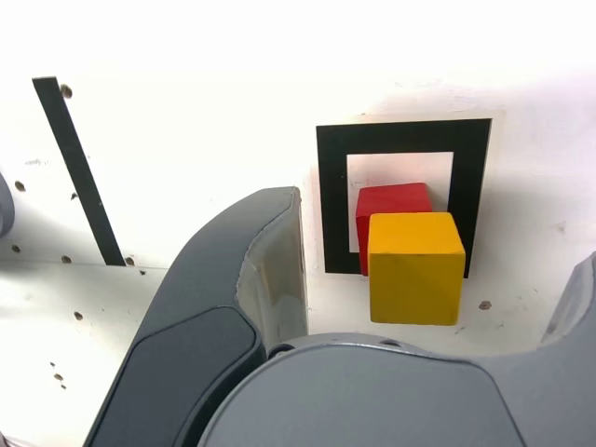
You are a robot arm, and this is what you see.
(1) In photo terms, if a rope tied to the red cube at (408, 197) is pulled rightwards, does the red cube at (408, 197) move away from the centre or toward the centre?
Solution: away from the centre
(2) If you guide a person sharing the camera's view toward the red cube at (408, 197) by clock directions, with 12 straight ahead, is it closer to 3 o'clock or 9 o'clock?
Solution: 3 o'clock
